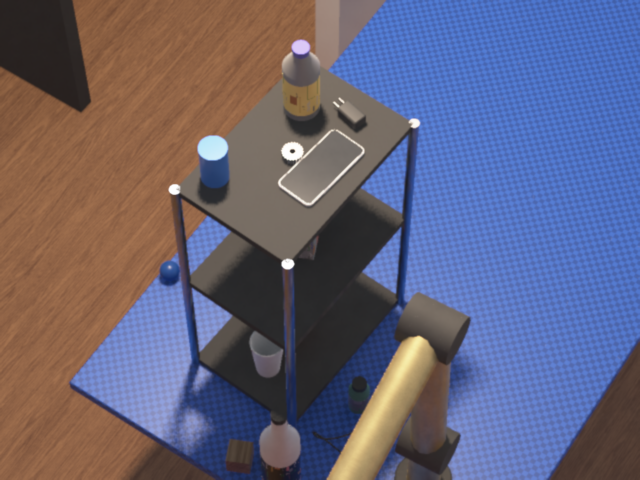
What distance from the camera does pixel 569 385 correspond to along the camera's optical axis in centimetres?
356.3

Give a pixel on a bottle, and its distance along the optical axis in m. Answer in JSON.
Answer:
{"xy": [301, 83], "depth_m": 3.032}

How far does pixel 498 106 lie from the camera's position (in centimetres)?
392.7

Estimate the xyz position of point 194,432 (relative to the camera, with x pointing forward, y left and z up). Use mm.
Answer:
(3507, 250, -383)

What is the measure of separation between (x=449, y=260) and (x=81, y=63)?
1.319 m

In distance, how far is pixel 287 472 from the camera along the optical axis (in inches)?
131.03

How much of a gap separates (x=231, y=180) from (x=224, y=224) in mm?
86

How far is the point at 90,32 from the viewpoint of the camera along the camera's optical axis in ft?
15.873

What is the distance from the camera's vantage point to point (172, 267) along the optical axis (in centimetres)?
365.9

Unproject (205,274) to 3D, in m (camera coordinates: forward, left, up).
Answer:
(3.319, 0.215, -0.065)

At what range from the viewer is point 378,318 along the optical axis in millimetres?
3624

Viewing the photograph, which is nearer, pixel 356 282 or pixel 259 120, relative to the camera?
pixel 259 120

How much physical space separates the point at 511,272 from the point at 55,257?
4.306 ft

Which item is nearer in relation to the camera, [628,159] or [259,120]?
[259,120]

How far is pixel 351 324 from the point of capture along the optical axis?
3.617 metres

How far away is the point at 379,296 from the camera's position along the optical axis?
143.75 inches

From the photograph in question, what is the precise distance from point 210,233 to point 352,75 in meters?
0.519

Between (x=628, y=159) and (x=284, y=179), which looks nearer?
(x=284, y=179)
